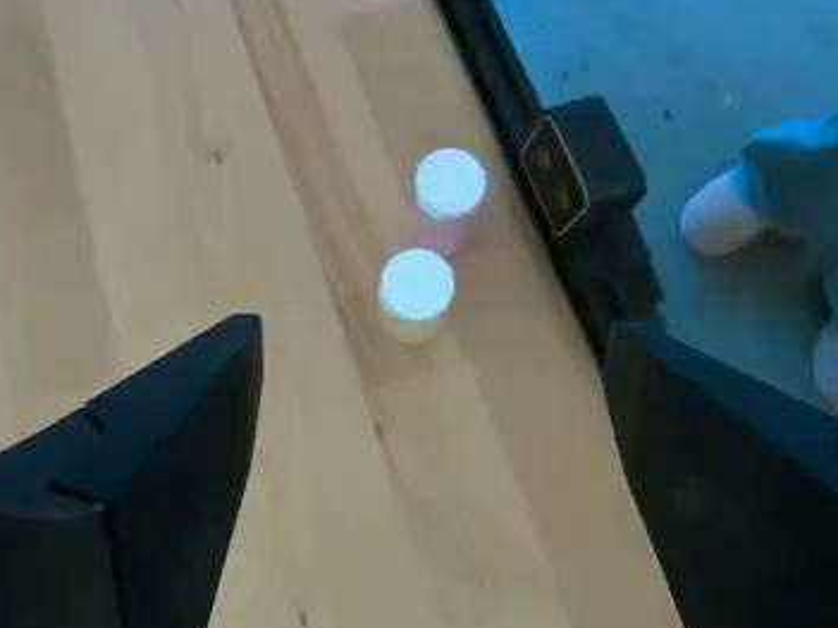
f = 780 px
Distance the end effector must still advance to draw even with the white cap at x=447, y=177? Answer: 18.6 centimeters
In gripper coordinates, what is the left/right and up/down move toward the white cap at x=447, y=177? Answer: 1.9 centimeters to the right, then 3.0 centimeters down
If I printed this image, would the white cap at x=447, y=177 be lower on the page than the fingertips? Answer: no
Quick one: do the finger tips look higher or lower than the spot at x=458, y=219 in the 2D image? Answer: lower
